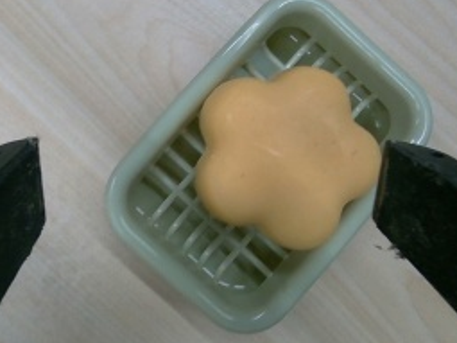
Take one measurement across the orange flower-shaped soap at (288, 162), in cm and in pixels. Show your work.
Real size ≈ 6.1 cm
Opposite edges: (288, 70), (288, 248)
Size in pixels = 248 - 70 = 178 px
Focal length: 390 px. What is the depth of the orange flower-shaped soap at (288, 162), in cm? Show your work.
Distance = focal length × real size / size in pixels = 390 × 6.1 / 178 = 13.4 cm
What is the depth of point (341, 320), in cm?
18.0
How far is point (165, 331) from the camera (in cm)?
17.4
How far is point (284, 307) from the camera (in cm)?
14.6
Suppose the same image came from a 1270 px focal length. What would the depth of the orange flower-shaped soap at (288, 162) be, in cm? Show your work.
Distance = focal length × real size / size in pixels = 1270 × 6.1 / 178 = 43.5 cm
